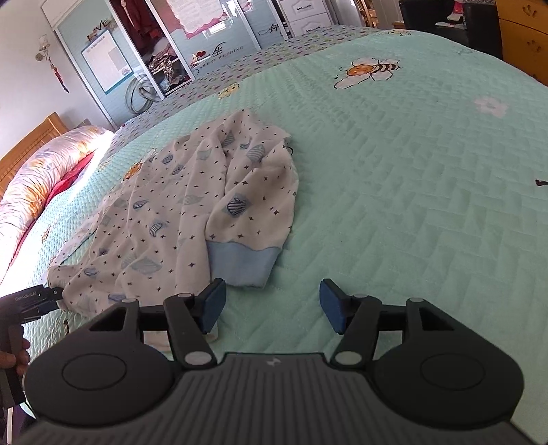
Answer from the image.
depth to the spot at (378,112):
0.3 metres.
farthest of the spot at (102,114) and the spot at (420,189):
The spot at (102,114).
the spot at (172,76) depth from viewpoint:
2.1 metres.
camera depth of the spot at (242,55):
2.0 metres.
